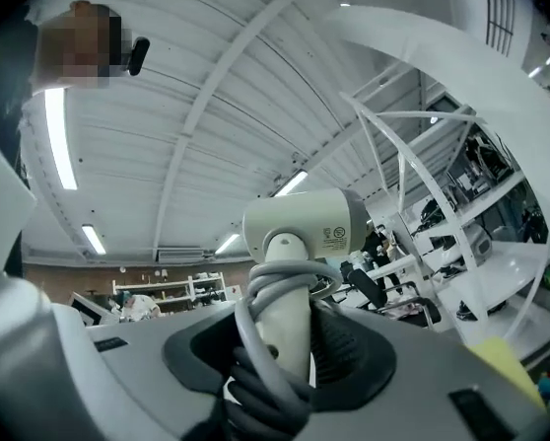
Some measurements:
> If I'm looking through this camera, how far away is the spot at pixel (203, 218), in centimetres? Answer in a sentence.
The distance between the lens and the spot at pixel (203, 218) is 315.3 cm.
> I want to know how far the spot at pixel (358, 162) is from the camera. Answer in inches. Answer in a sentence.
Measured from the camera, the spot at pixel (358, 162) is 116.7 in away.
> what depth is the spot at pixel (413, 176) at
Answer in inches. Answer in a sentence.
Relative to the camera, the spot at pixel (413, 176) sits at a depth of 33.8 in.
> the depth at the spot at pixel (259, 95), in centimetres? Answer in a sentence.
The depth of the spot at pixel (259, 95) is 139.3 cm.
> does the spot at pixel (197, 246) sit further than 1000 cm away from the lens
No.
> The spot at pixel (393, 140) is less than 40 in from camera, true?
Yes.
